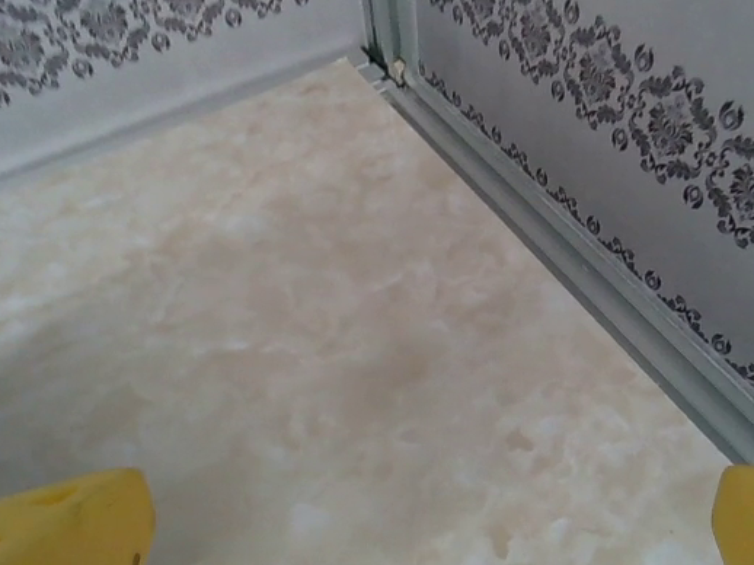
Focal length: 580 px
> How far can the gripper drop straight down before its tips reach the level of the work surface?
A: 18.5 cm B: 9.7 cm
A
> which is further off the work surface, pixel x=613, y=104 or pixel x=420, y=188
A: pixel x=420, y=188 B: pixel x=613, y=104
B
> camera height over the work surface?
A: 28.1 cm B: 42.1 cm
A
